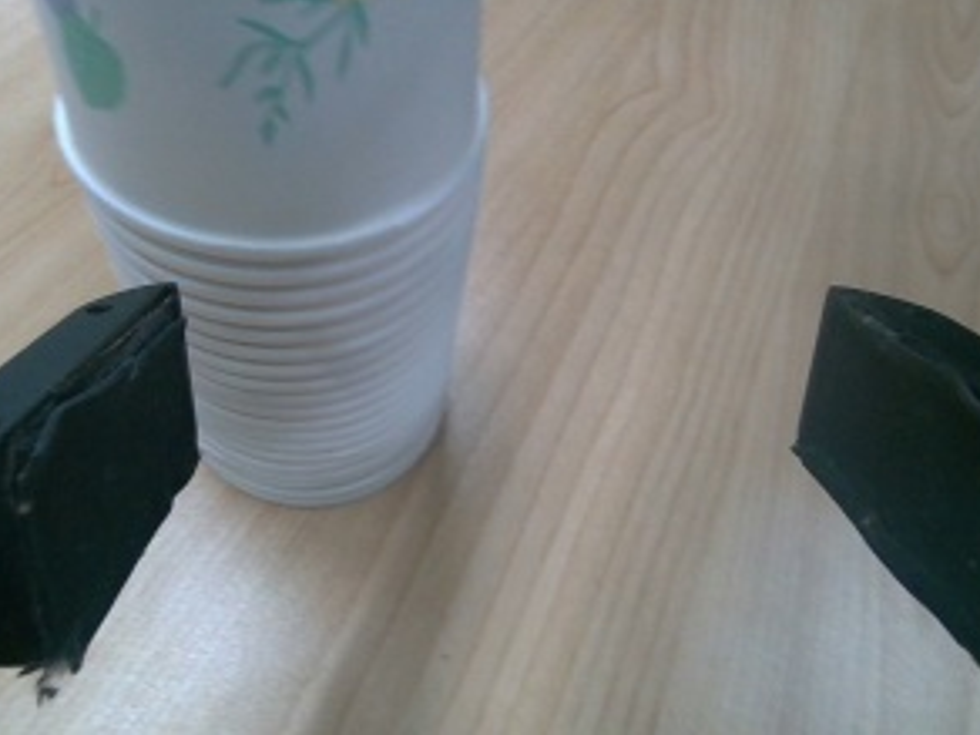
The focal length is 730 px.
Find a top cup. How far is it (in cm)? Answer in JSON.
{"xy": [263, 52], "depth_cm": 8.6}
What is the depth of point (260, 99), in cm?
9.0
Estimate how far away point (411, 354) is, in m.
0.147
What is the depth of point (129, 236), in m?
0.114
